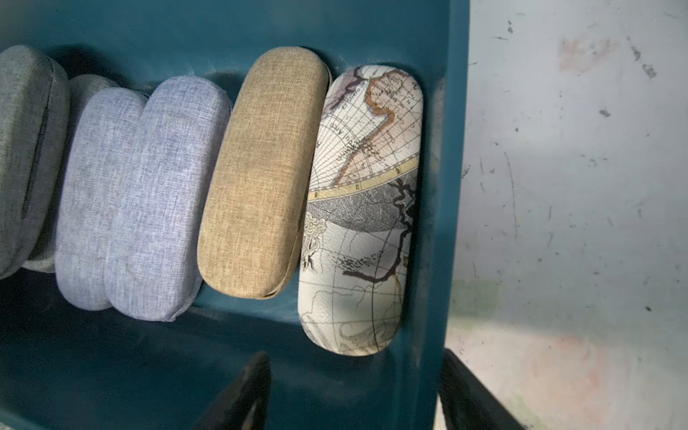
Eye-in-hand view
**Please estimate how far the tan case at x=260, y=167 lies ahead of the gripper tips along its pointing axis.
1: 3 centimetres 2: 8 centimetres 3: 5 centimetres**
2

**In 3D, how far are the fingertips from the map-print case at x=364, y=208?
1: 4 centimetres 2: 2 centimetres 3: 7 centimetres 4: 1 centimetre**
3

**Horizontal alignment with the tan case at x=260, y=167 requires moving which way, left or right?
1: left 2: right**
1

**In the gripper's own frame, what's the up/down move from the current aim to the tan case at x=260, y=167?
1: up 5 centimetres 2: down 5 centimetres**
1

